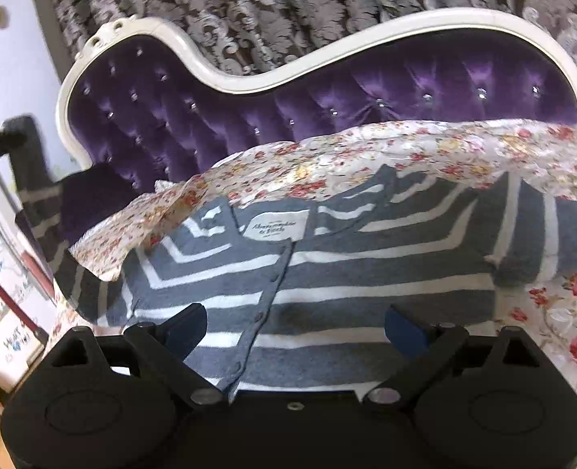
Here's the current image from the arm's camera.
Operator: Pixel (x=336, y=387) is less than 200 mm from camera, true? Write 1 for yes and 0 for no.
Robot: 1
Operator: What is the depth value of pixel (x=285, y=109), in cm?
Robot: 56.7 cm.
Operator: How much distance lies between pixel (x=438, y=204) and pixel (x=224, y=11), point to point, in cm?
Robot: 61.7 cm.
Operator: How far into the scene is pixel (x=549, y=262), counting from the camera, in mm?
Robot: 137 mm.
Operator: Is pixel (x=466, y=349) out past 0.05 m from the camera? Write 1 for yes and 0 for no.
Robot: 1
